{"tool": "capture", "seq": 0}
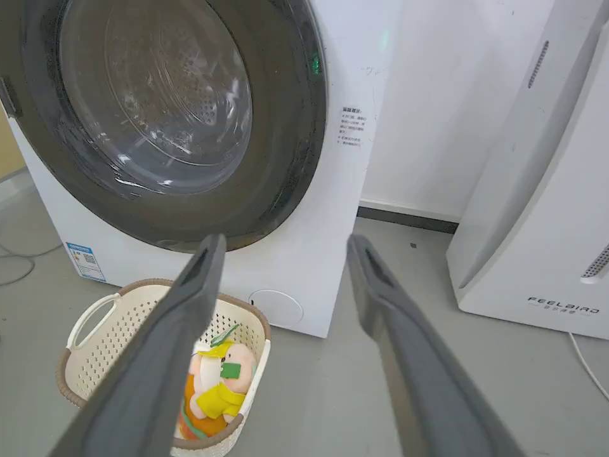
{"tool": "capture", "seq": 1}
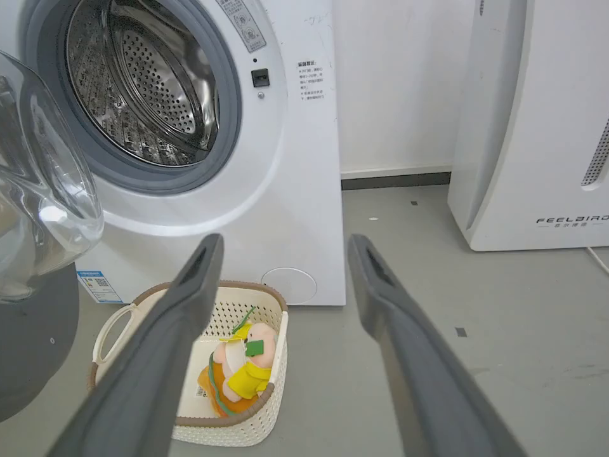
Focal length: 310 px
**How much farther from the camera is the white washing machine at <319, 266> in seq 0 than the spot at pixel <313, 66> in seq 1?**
0.153 m.

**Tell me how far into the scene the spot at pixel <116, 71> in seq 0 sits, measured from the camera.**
0.444 m.

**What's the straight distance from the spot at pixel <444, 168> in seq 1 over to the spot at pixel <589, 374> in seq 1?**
0.628 m.

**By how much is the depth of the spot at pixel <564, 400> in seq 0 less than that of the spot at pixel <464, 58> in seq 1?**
0.176 m.

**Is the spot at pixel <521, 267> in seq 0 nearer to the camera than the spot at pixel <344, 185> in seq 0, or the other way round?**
The spot at pixel <344, 185> in seq 0.

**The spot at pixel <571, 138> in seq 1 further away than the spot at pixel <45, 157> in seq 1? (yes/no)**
Yes.

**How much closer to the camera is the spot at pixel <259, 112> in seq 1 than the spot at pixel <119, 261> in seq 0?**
0.198 m.

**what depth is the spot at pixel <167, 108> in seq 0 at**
0.469 m.

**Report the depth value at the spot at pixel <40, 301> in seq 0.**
0.675 m.

